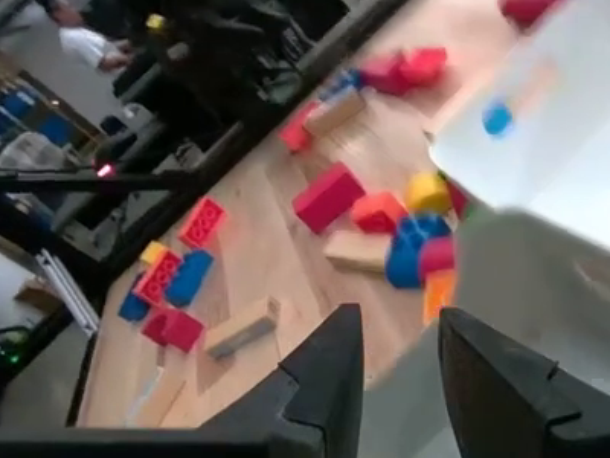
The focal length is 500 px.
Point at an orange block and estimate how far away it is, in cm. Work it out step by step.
Location: (375, 209)
Opposite edges: (361, 230), (394, 197)
Span in the image = √((394 − 361)² + (230 − 197)²) = 47 px
Actual span ≈ 3.6 cm
Depth = focal length × actual span ÷ span in the image = 500 × 3.6 ÷ 47 = 38.3 cm
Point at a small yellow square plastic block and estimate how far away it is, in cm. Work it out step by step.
Location: (427, 193)
Opposite edges: (406, 193), (447, 193)
Span in the image = 447 − 406 = 41 px
Actual span ≈ 3.0 cm
Depth = focal length × actual span ÷ span in the image = 500 × 3.0 ÷ 41 = 36.6 cm
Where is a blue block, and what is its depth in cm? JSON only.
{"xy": [197, 263], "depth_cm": 54.3}
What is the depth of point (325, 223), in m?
0.44
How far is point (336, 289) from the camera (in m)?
0.38
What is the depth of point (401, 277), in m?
0.32
